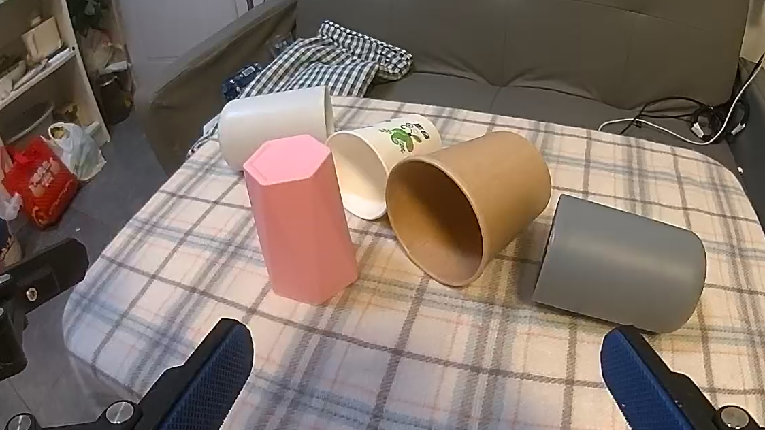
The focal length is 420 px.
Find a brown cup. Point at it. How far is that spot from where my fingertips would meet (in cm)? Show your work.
Where the fingertips would meet: at (431, 317), depth ≈ 12.9 cm
Brown cup: at (495, 192), depth ≈ 24.0 cm
Ahead = object depth − fingertip depth = 24.0 − 12.9 = 11.1 cm
Right of the fingertips ≈ 3.7 cm
Down from the fingertips ≈ -4.2 cm
Total distance = √(ahead² + right² + down²) = √(11.1² + 3.7² + (-4.2)²) = 12.4 cm
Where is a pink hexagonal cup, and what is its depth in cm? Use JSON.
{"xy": [290, 174], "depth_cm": 21.6}
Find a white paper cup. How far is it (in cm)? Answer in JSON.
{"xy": [249, 122], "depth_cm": 33.4}
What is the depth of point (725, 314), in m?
0.244
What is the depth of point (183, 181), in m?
0.363
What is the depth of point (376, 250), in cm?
30.0
